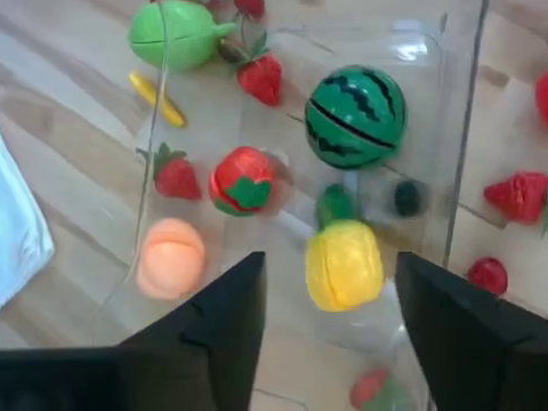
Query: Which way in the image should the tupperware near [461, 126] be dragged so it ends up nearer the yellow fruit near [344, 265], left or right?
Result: left
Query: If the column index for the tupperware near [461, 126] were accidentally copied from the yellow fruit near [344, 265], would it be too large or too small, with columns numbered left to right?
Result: too small
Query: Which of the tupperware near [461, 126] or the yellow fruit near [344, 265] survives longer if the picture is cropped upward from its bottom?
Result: the tupperware
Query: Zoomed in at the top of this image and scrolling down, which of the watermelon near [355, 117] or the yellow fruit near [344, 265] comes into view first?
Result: the watermelon
